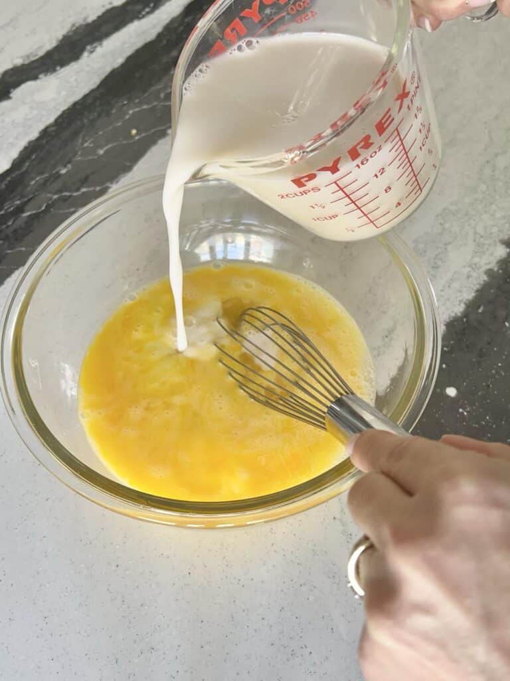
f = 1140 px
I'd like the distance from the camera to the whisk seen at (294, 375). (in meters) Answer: Around 0.557 m
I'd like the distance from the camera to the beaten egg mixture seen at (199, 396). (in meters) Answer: Around 0.570 m
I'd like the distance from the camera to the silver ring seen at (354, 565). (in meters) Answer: Around 0.421 m
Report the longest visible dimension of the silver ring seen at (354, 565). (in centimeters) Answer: Around 2.3 cm
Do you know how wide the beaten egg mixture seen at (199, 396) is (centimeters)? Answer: Around 14.6 cm
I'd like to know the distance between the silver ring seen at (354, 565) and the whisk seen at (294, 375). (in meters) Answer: Around 0.153 m
